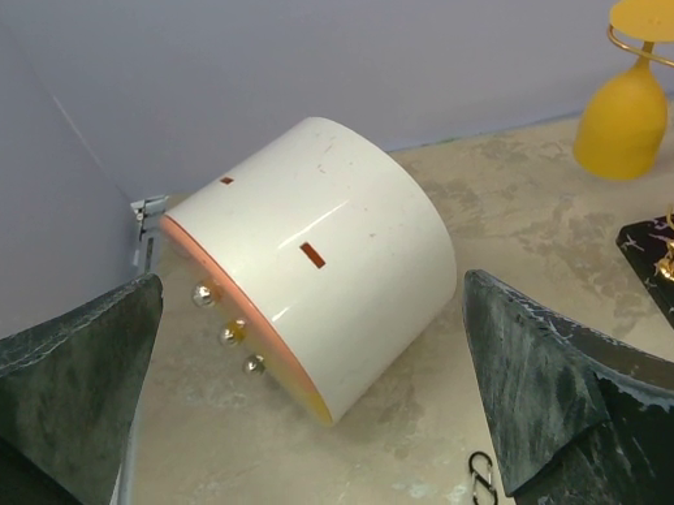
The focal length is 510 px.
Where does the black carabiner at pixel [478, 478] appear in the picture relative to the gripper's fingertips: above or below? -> Below.
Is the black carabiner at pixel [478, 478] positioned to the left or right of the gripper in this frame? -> Right.
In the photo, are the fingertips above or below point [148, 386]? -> Above.
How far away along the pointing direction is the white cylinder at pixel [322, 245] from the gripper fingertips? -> 14.9 cm.
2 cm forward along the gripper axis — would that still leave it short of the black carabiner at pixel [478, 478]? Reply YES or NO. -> YES.
